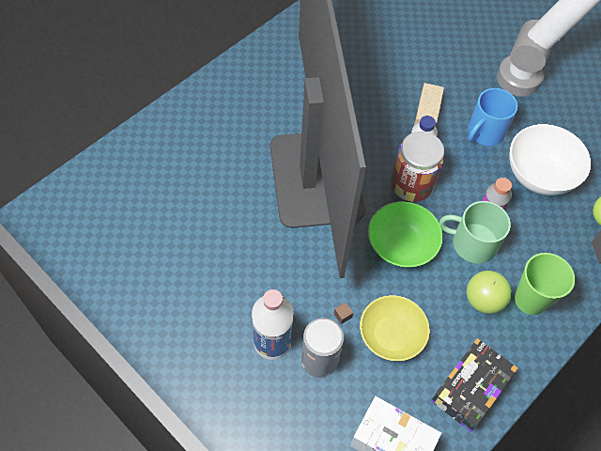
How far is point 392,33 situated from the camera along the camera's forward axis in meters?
1.72

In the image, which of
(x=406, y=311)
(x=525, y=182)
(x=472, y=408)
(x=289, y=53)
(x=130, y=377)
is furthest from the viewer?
(x=289, y=53)

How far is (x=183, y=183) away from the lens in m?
1.50

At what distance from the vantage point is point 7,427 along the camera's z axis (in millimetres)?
1875

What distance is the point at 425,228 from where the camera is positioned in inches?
57.09

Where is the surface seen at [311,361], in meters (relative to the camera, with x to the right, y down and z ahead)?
(0.018, 0.227, 1.252)

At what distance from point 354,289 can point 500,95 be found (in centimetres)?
51.9

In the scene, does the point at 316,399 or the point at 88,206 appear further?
the point at 88,206

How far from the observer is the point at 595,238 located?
57.01 inches

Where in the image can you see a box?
[429,101]

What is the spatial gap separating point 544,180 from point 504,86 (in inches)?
9.54

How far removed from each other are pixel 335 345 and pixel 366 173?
0.44 m

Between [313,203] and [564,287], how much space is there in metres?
0.49

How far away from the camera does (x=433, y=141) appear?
1.42 meters

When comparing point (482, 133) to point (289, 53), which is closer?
point (482, 133)

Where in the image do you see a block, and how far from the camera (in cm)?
(343,313), 135.0 cm

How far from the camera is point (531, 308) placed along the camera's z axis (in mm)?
1358

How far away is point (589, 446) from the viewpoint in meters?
1.90

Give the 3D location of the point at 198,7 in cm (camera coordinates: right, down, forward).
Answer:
(-35.4, -75.8, 259.7)
